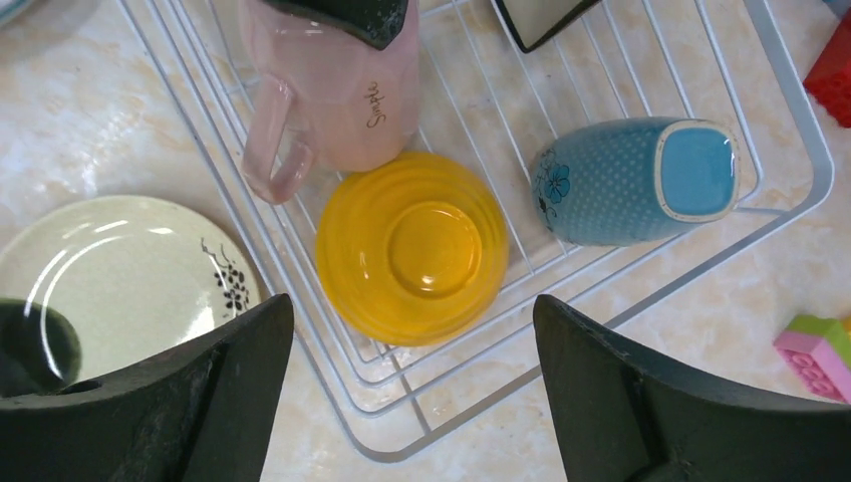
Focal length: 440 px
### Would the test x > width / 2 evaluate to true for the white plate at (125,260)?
no

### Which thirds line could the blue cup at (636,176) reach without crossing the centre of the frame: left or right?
right

